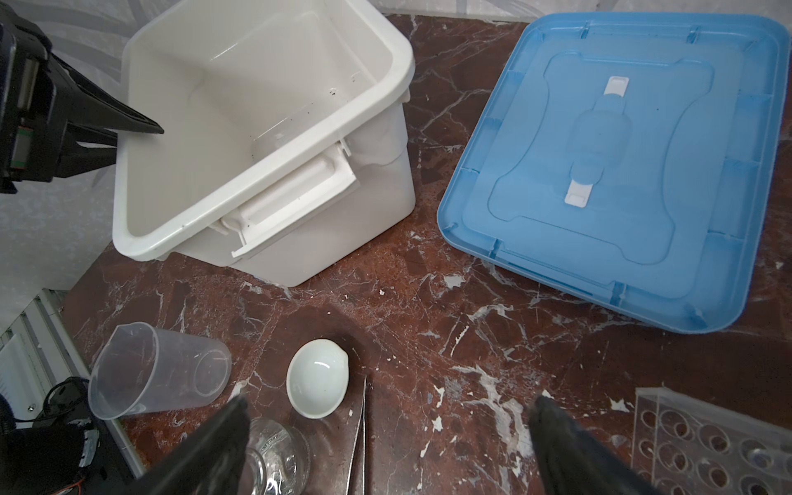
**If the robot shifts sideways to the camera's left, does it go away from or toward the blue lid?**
away from

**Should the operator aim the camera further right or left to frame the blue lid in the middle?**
right

